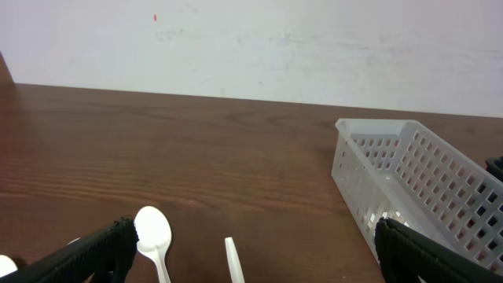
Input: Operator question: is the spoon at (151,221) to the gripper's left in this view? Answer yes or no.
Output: yes
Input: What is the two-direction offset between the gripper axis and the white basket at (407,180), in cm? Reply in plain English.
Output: The gripper should go 21.9cm right and 13.6cm down.
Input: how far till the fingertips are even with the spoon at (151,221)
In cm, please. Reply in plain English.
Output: About 14.9cm, forward only.
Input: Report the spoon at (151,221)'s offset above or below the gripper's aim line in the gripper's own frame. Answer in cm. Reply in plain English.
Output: Go 13.6cm down.
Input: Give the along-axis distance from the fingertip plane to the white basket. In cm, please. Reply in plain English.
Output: The white basket: 23.0cm.
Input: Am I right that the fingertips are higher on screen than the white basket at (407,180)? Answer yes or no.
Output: No.
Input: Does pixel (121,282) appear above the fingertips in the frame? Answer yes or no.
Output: No.
